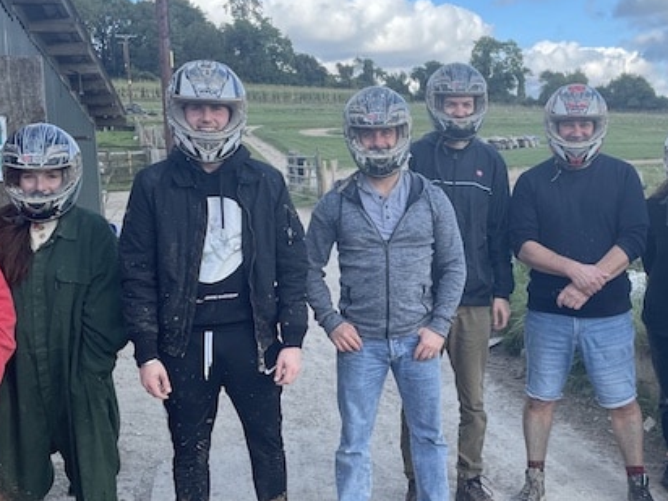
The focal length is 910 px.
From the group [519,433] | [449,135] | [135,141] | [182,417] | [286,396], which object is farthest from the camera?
[135,141]

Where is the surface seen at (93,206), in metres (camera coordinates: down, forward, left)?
(-0.68, 15.25, 3.82)

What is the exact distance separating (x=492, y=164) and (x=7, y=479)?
104 inches

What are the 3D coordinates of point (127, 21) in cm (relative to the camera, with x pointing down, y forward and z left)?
(-1880, 7896, 1681)

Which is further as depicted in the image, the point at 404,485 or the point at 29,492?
the point at 404,485

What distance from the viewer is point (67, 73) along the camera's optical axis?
17.7m

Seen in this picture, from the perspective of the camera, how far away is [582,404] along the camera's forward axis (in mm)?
6307

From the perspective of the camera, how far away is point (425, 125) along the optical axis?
110 ft

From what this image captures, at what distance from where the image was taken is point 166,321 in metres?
3.71

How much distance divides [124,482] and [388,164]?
8.62 ft

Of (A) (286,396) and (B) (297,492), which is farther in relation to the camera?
(A) (286,396)

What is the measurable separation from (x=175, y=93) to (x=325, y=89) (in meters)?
68.3

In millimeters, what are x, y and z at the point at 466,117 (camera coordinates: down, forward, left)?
(-654, 4469, -654)

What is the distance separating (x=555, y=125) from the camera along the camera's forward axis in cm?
443

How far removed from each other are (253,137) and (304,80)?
31.2 metres

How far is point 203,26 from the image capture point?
7927 cm

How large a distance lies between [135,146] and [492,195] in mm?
38811

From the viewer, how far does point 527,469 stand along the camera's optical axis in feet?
15.3

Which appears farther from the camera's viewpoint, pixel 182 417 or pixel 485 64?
pixel 485 64

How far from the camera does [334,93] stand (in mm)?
69231

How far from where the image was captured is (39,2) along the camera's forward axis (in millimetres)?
12316

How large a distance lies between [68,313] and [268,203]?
0.95 metres

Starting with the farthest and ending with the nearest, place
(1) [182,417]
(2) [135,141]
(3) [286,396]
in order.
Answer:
(2) [135,141] > (3) [286,396] > (1) [182,417]
